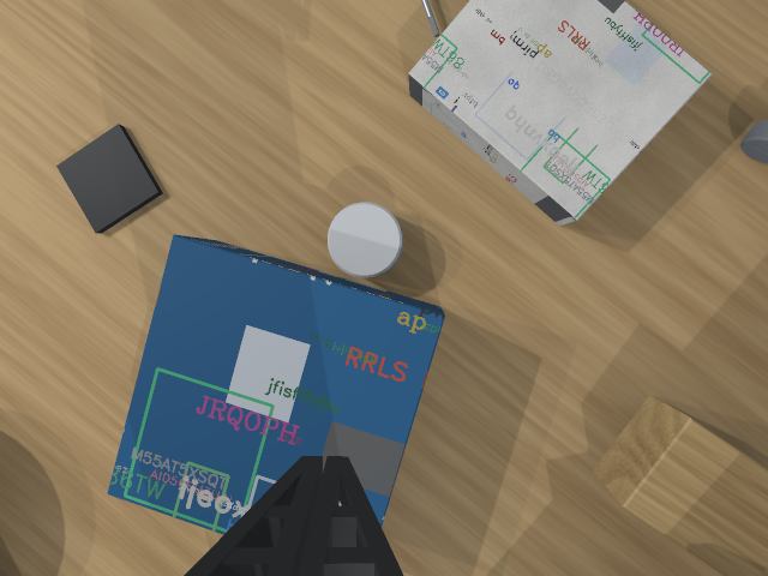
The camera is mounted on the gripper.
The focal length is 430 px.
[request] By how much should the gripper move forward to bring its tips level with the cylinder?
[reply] 12.7 centimetres
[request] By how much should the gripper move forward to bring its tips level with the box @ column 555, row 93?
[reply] 11.5 centimetres
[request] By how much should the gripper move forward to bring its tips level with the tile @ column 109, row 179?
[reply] 16.1 centimetres
